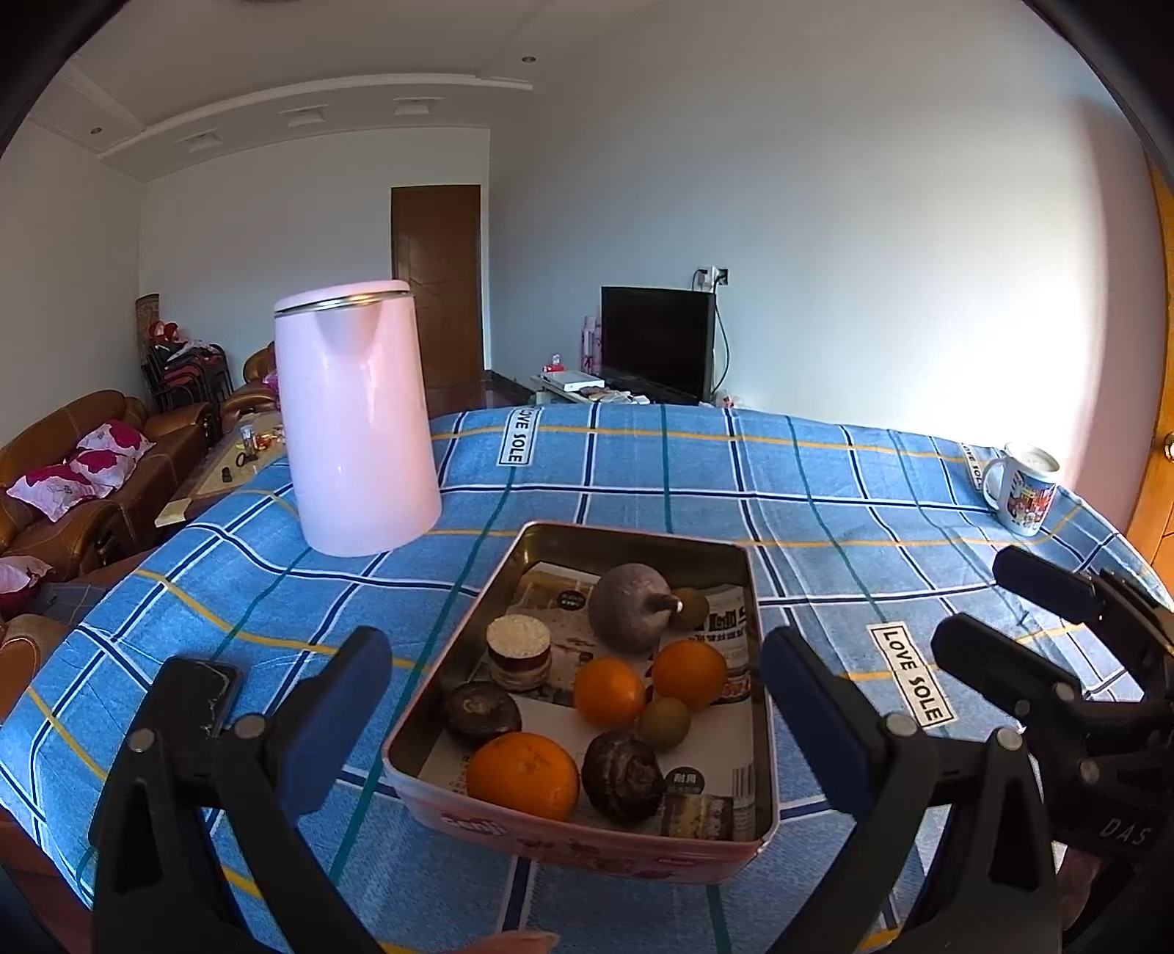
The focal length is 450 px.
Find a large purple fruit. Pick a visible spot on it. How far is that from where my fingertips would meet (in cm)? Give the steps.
Where the fingertips would meet: pixel (573, 619), depth ≈ 13.1 cm
Large purple fruit: pixel (632, 607), depth ≈ 23.6 cm
Ahead = object depth - fingertip depth = 23.6 - 13.1 = 10.5 cm
Right of the fingertips ≈ 3.1 cm
Down from the fingertips ≈ 2.2 cm
Straight-line distance = √(ahead² + right² + down²) = √(10.5² + 3.1² + 2.2²) = 11.2 cm
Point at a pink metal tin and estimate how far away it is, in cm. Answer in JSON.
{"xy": [588, 845], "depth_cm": 12.2}
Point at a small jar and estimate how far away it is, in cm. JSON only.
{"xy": [519, 652], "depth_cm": 21.7}
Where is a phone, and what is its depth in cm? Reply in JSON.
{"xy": [217, 694], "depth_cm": 18.4}
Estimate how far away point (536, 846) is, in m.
0.132
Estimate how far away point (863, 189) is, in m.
0.945
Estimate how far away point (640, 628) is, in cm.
23.5
